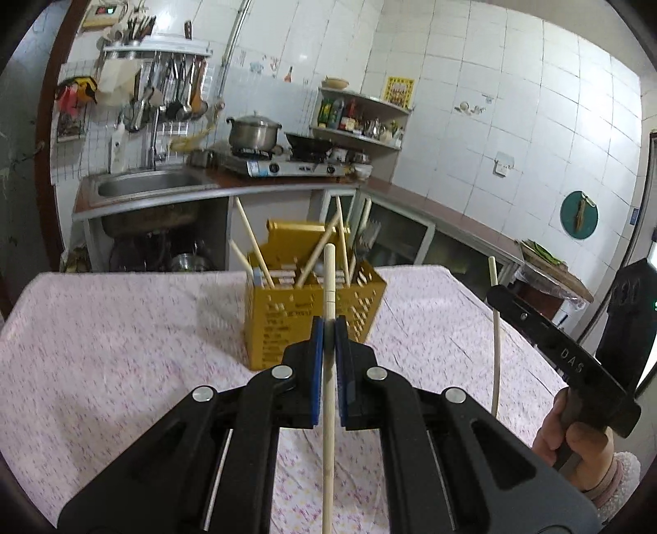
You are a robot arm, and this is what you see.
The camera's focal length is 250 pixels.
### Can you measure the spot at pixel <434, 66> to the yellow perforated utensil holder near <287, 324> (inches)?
87.2

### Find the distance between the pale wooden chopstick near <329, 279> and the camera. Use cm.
14.0

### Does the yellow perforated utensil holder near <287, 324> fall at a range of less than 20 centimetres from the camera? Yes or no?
No.

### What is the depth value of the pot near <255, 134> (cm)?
104.3

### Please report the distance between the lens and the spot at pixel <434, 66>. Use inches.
57.3

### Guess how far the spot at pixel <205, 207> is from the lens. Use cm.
102.6

